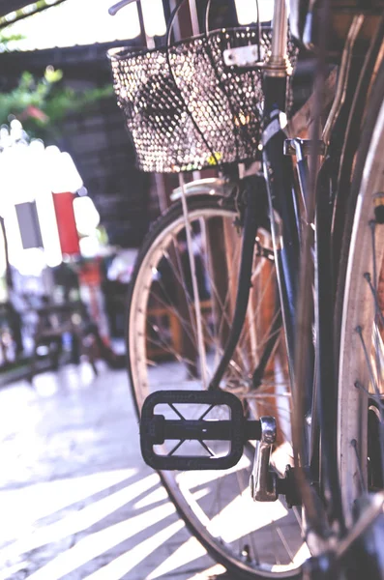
Find the distance between the bicycle tire at column 141, row 389 and the camera.
7.1 feet
Find the distance between the basket rim at column 162, row 49 and the camera.
5.6 feet
Find the distance between the wire basket at column 192, row 101 and the camera.
5.7 feet
Compute the real length of the bicycle tire at column 141, row 389.
2.5 feet
